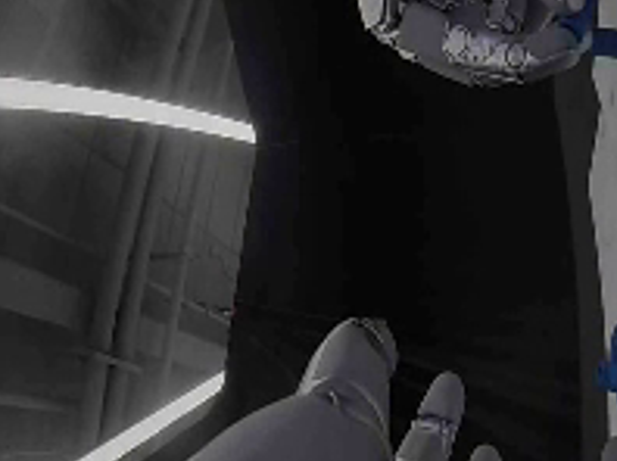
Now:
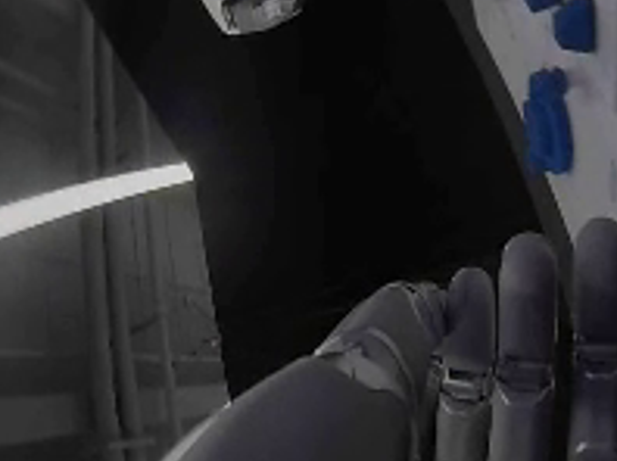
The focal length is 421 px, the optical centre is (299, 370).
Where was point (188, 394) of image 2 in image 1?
[185, 339]
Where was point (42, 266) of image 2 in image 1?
[87, 154]
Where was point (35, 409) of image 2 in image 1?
[38, 287]
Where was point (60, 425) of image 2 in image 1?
[57, 313]
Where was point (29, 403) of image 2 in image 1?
[34, 279]
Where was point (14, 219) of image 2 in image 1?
[73, 101]
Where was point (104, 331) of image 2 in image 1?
[126, 246]
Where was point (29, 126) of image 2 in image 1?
[117, 14]
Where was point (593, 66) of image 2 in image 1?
out of view
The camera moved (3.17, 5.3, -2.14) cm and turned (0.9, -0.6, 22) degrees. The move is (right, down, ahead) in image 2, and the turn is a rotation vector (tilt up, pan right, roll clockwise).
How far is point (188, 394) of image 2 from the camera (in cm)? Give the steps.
Match in image 1: (185, 339)
Lens distortion: small
Without the rotation = (185, 339) rotated by (-0.9, 0.6, -22) degrees = (188, 390)
Disparity in y = 390 - 394 = -4 px, too small to triangulate
Depth ≈ 316.0 cm
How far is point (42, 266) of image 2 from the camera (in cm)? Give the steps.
Match in image 1: (87, 154)
Lens distortion: too large to triangulate
Depth ≈ 223.6 cm
